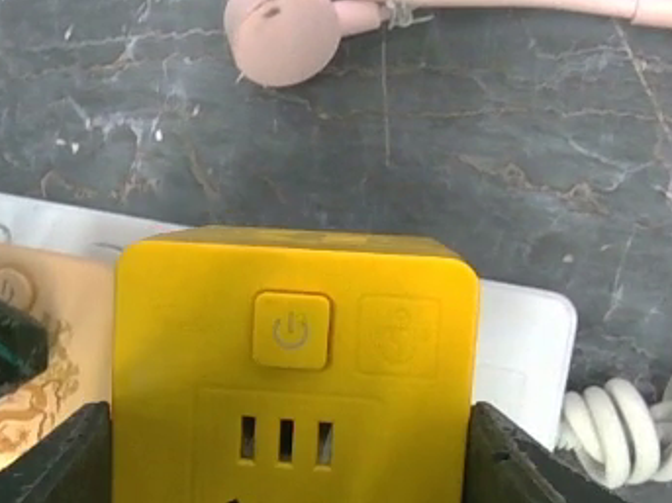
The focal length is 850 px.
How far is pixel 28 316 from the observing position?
0.19m

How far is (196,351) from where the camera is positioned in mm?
136

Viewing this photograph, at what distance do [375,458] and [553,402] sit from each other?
0.402 ft

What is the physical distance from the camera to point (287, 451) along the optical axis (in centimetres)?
13.7

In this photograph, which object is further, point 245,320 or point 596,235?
point 596,235

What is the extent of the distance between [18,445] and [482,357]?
130 mm

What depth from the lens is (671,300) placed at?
276 mm

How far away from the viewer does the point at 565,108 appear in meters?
0.29

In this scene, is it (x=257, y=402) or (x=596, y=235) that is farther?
(x=596, y=235)

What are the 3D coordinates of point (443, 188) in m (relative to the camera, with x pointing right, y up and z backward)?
(0.036, 0.020, -0.290)

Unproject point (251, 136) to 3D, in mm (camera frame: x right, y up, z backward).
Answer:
(-30, 40, -300)

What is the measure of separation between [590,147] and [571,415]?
0.304 feet

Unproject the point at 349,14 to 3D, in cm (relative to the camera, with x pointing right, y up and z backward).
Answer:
(0.4, 7.6, -28.2)

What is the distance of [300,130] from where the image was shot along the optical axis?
0.30 m

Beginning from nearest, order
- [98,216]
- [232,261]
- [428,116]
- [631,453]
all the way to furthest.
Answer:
1. [232,261]
2. [631,453]
3. [98,216]
4. [428,116]

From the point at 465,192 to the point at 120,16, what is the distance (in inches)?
5.54

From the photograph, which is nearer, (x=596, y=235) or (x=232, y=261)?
(x=232, y=261)

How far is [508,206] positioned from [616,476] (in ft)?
0.31

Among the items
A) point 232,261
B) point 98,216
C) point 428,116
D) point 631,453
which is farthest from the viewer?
point 428,116

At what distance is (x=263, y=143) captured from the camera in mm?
299

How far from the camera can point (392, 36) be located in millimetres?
302

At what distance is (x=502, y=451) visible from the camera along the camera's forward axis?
0.391 ft
